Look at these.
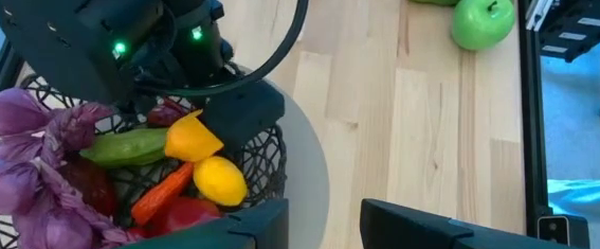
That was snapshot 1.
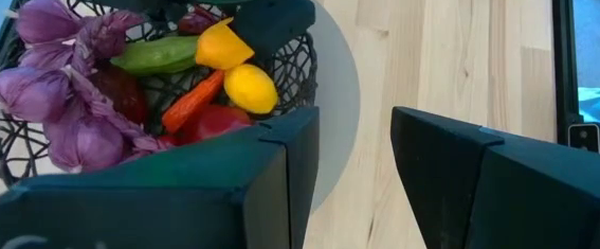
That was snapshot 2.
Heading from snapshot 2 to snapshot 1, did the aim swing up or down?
Up.
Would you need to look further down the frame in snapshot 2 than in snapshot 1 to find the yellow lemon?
No.
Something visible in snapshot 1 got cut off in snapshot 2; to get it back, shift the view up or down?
Up.
